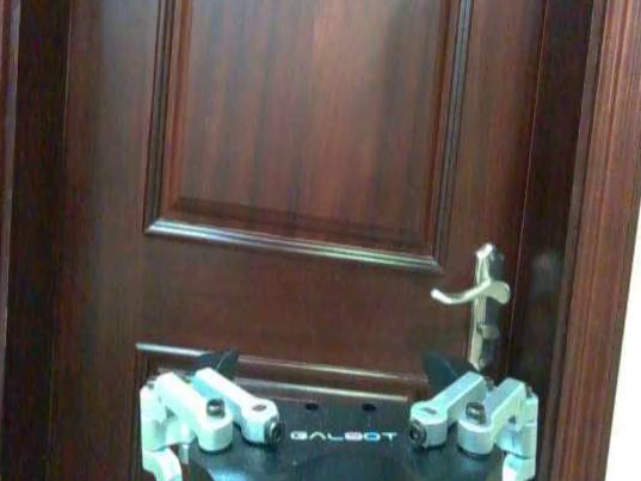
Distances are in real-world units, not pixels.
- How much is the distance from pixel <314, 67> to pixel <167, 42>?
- 208 millimetres
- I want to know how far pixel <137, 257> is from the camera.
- 548 millimetres
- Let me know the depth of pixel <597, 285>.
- 493 millimetres
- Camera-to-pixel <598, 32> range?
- 491 millimetres
